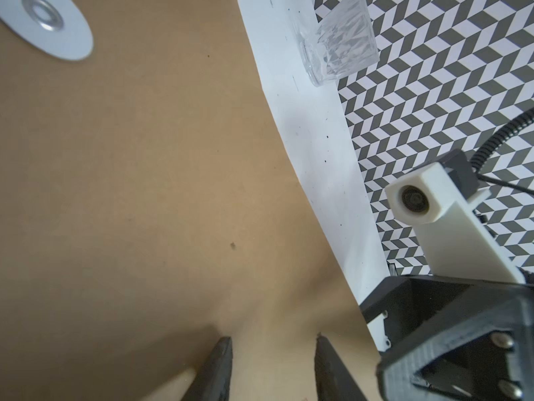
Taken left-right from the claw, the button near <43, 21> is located 7.2 centimetres to the left.
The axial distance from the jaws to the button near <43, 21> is 3.1 centimetres.
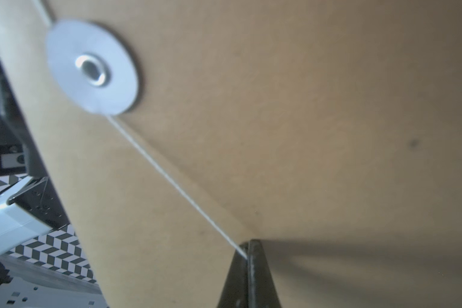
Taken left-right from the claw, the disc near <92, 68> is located 5.0 centimetres to the left.
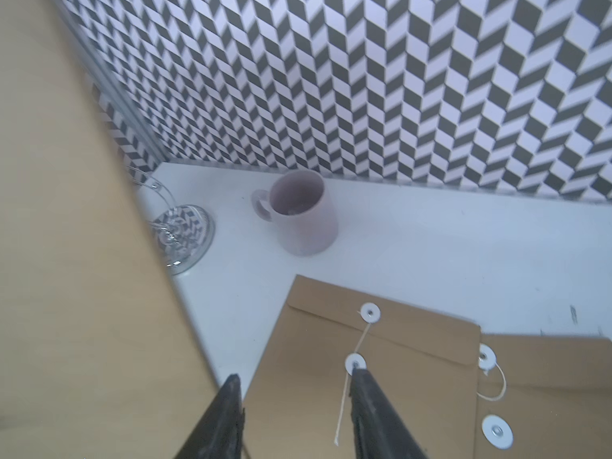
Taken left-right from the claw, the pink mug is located 2.9 centimetres to the right.
